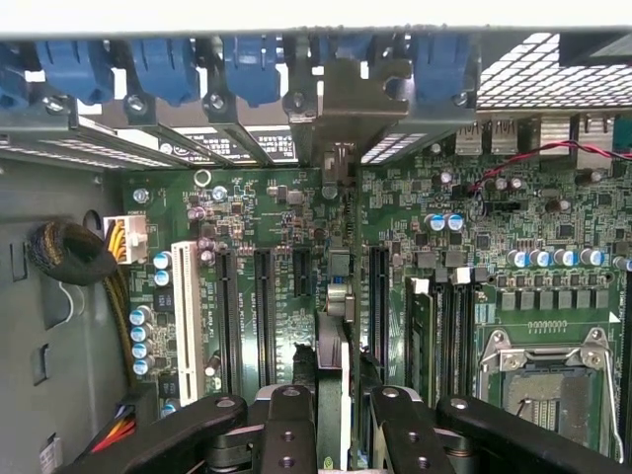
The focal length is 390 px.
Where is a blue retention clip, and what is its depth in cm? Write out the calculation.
Position in the image: (158, 70)
Opposite edges: (137, 77), (194, 65)
Span in the image = sqrt((194 - 137)**2 + (77 - 65)**2) = 58 px
True span ~ 1.2 cm
Depth = focal length * true span / span in the image = 390 * 1.2 / 58 = 8.1 cm
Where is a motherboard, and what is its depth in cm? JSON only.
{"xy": [268, 247], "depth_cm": 20.9}
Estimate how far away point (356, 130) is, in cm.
11.6
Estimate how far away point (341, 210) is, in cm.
20.9
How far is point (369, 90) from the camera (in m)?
0.095
